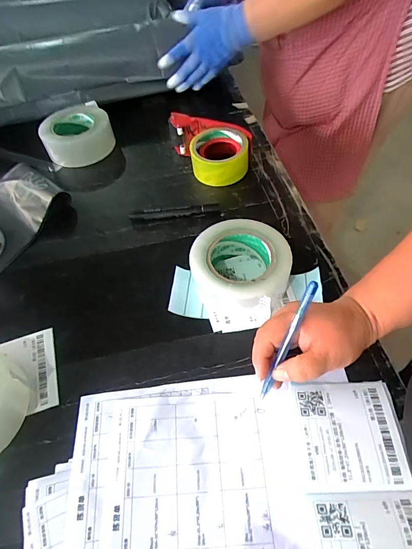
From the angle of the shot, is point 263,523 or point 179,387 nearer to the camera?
point 263,523

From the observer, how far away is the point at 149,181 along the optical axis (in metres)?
0.602

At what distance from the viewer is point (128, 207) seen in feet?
1.870

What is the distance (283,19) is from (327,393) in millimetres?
630

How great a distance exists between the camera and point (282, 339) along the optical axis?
33.0cm

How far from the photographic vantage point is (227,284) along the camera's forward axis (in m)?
0.412

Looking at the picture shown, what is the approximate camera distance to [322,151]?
0.858 meters

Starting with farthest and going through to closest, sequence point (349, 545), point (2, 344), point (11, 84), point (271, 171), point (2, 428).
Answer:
point (11, 84), point (271, 171), point (2, 344), point (2, 428), point (349, 545)

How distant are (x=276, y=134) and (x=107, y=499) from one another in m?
0.955

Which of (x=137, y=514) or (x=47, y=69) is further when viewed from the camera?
(x=47, y=69)

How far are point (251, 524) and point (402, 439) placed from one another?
16.7cm

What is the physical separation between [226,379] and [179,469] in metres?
0.101

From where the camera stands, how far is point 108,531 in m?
0.315

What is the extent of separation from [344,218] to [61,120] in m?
1.321

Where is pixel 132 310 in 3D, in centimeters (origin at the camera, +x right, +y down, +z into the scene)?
(-9.2, 4.5, 44.4)

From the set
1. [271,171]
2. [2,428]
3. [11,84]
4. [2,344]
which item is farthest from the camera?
[11,84]

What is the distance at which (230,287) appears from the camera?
0.409m

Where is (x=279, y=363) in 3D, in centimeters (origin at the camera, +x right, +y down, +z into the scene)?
(7.0, 8.5, 33.4)

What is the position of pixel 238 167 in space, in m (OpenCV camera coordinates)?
(0.052, -0.172, 0.563)

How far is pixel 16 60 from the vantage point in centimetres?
68.8

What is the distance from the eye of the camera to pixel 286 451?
34.5 cm

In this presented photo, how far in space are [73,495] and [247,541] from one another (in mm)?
166

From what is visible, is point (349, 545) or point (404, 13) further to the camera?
point (404, 13)
